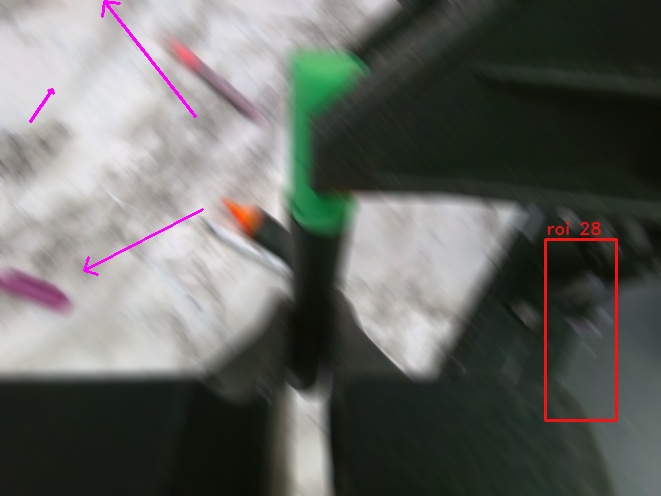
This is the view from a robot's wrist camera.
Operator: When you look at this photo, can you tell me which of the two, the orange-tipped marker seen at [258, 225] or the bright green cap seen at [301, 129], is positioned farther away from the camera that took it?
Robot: the orange-tipped marker
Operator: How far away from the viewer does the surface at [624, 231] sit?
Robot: 396 mm from the camera.
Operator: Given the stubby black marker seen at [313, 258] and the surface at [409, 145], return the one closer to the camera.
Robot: Pretty sure it's the surface at [409, 145].
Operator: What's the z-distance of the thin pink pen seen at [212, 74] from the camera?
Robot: The camera is 377 mm from the thin pink pen seen at [212, 74].
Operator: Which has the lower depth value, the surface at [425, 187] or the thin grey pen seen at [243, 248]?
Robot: The surface at [425, 187] sits closer.
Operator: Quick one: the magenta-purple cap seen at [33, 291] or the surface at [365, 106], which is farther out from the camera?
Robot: The magenta-purple cap seen at [33, 291] is deeper.
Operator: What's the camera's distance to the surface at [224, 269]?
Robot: About 341 mm from the camera.
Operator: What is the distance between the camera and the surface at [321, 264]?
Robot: Maybe 103 mm.
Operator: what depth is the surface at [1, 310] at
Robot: Around 268 mm.
